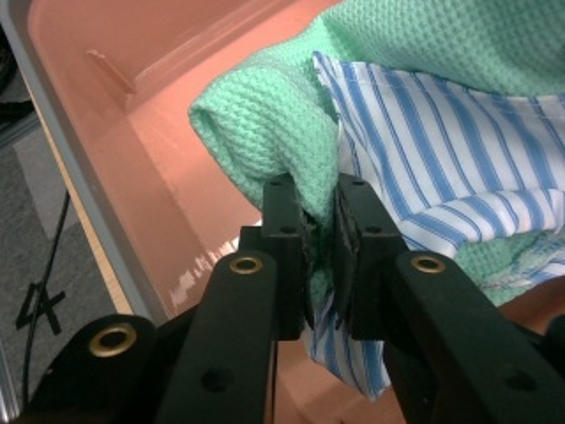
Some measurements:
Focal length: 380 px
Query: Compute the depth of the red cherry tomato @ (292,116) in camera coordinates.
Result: Red cherry tomato not found
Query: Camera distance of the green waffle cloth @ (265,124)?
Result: 0.10 meters
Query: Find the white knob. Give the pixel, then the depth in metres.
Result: No white knob visible
